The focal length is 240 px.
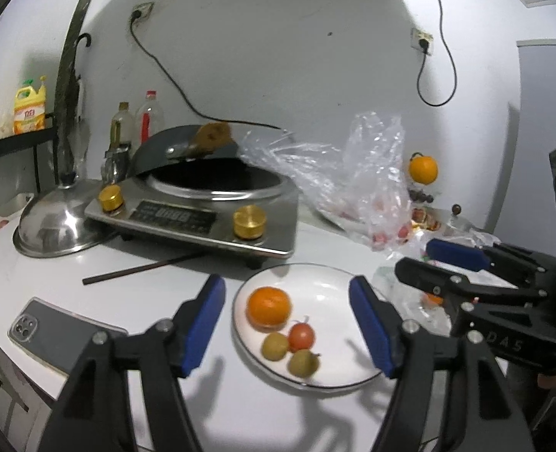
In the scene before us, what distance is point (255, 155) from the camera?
1.524ft

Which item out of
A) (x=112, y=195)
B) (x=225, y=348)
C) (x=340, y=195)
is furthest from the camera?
(x=340, y=195)

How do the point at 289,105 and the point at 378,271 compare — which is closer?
the point at 378,271

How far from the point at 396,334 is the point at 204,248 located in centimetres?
26.5

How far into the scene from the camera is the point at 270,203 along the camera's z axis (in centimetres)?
35.9

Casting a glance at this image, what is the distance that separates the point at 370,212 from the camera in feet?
1.45

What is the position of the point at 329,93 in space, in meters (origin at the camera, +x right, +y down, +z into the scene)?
(0.155, -0.401, 0.621)

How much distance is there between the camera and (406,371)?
0.173 ft

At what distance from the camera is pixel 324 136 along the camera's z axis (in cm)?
67.4

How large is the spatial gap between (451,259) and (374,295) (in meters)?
0.11

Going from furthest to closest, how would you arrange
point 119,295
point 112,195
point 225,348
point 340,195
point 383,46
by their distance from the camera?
point 383,46 > point 340,195 > point 112,195 > point 119,295 > point 225,348

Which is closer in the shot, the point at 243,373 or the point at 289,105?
the point at 243,373

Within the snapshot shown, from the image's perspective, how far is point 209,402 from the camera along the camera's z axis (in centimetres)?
14.5

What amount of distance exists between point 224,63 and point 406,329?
767 mm

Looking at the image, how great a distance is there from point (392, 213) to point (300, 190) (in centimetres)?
19.5

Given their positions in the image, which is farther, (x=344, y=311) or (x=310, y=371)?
(x=344, y=311)

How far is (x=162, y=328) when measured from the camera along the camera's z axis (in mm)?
73

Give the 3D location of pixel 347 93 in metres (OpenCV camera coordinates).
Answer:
(0.213, -0.409, 0.617)

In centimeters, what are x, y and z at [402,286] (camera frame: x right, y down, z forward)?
(18.7, 9.3, 31.0)

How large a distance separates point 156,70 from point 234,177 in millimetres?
557

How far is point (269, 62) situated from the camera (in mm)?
582

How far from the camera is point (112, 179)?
510 mm

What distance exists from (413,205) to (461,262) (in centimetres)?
53.6
